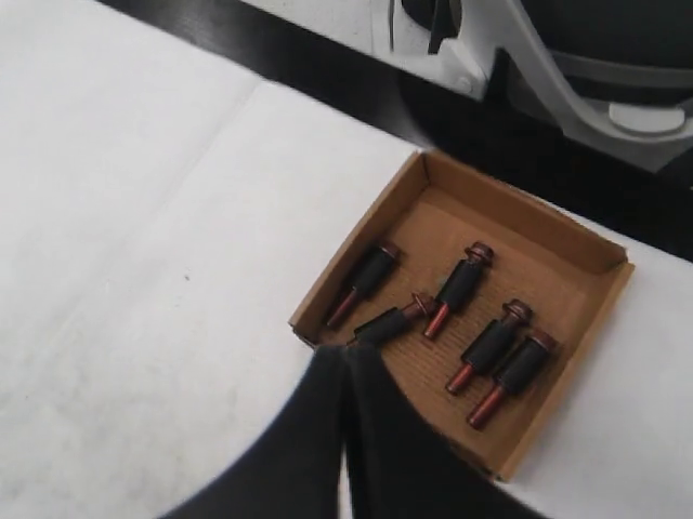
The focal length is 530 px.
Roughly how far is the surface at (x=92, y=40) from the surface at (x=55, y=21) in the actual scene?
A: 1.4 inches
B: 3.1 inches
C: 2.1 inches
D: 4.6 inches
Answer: C
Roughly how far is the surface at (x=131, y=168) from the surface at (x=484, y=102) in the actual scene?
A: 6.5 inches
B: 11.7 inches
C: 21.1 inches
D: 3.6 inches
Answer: B
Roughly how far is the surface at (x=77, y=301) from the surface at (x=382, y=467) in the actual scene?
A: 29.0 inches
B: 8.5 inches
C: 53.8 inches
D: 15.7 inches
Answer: D
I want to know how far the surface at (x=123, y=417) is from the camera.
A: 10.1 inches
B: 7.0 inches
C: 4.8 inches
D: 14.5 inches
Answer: D
